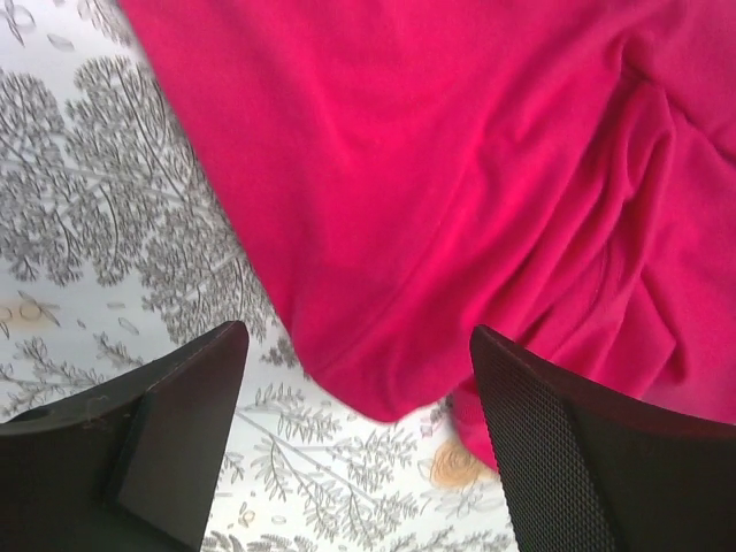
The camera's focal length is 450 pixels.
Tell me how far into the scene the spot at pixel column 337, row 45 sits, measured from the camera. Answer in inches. That's 6.5 in.
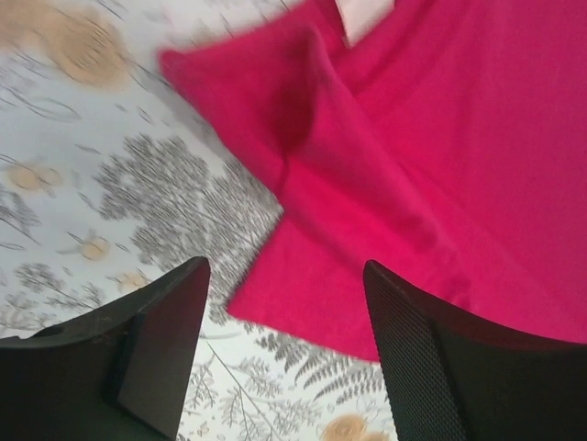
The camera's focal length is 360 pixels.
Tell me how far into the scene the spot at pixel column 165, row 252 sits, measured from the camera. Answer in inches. That's 8.0 in.
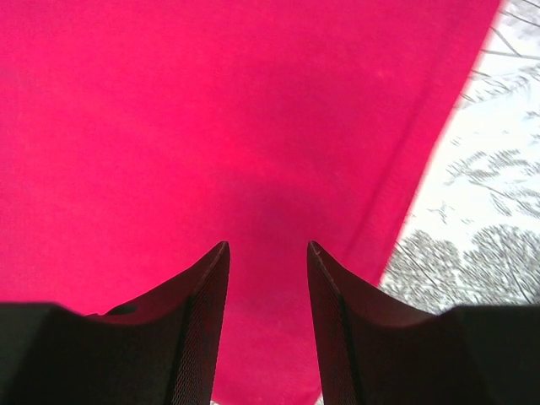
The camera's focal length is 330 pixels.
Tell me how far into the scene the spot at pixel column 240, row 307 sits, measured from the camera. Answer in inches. That's 8.4 in.
